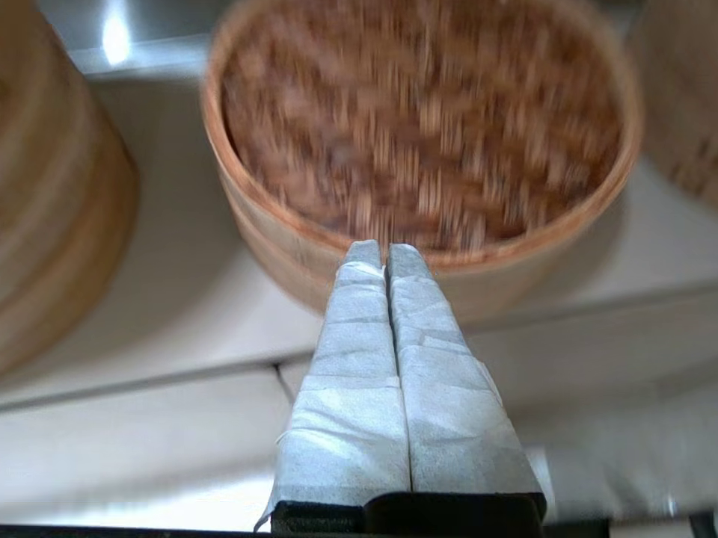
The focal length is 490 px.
Measure how far the spot at pixel (678, 25) and the lid at (421, 127) are from each other. Report lengths in centimetres.
21.8 centimetres
Measure how far the spot at pixel (134, 452) and the spot at pixel (145, 314) are from each other. Report lengths in centimetres.
11.5 centimetres
Measure how far the spot at pixel (172, 441) and the spot at pixel (238, 54) are from each other. Report lengths in centimetres.
29.8 centimetres
